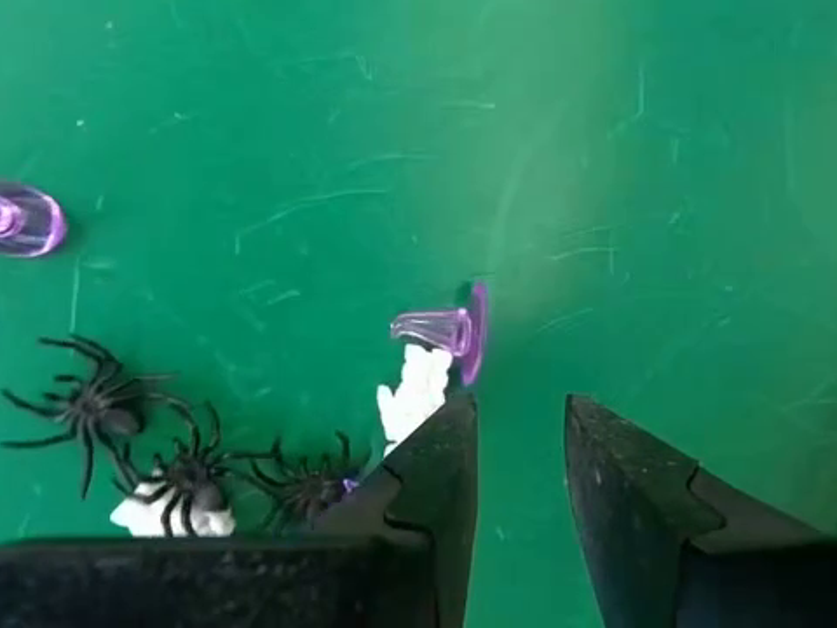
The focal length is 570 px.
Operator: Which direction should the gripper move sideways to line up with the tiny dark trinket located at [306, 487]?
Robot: Left
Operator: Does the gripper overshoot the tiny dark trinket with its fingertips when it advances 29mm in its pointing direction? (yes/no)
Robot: Yes
